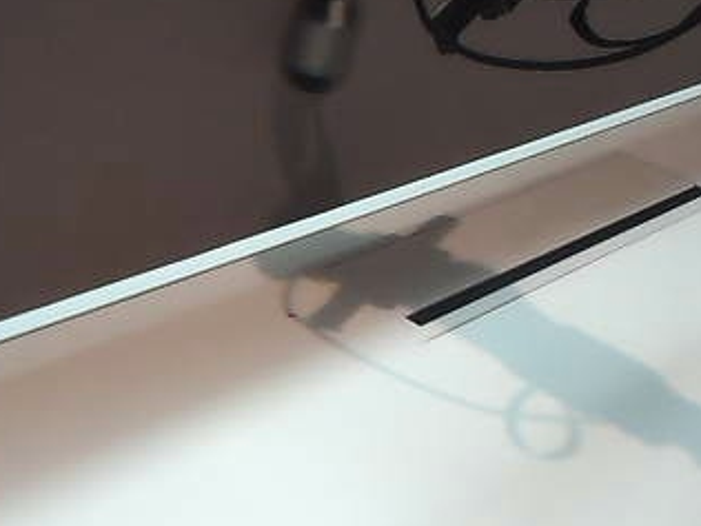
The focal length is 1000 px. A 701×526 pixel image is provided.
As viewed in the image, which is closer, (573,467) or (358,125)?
(573,467)

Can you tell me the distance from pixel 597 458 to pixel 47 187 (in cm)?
33.6

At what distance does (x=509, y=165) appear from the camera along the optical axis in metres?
0.892

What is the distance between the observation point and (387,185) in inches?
30.17

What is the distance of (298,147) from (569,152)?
34.3 centimetres

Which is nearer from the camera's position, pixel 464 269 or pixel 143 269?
pixel 143 269

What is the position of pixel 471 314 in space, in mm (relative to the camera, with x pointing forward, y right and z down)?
(667, 80, 34)

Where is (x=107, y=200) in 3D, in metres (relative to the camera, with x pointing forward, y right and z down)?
(0.590, -0.142, -0.036)

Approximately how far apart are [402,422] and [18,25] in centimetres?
28.8

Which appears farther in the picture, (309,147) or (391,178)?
(391,178)

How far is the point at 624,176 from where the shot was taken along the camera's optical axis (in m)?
0.892

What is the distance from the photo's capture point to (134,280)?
0.667 m

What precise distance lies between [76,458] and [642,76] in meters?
0.679

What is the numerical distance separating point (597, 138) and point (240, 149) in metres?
0.442

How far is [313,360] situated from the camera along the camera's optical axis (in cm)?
60.5

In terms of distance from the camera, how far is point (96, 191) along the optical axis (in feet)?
1.903

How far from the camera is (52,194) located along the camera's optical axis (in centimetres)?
56.0

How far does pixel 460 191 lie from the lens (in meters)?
0.835

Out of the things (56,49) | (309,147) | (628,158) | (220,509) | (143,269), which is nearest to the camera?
(220,509)

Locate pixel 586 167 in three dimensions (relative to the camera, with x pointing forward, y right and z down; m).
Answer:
(0.901, 0.210, -0.084)

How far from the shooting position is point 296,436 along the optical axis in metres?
0.539

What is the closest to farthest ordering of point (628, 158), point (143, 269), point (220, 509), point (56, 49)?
1. point (220, 509)
2. point (56, 49)
3. point (143, 269)
4. point (628, 158)

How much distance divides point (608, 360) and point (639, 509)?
13.8cm
